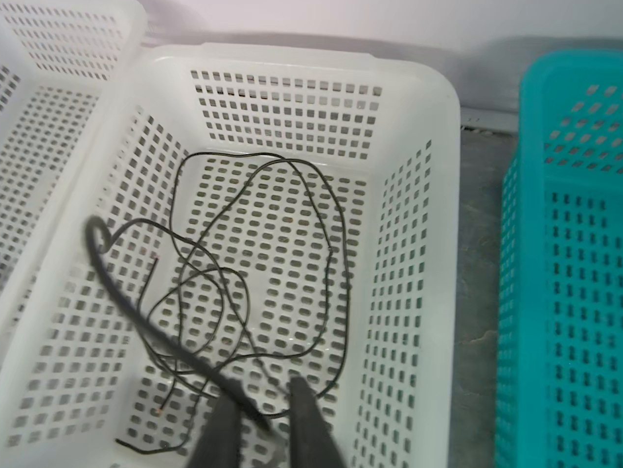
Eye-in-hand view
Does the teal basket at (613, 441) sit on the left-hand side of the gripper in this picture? no
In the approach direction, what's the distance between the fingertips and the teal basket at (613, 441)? approximately 74 mm
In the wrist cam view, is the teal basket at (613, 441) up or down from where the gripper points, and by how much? down by 156 mm
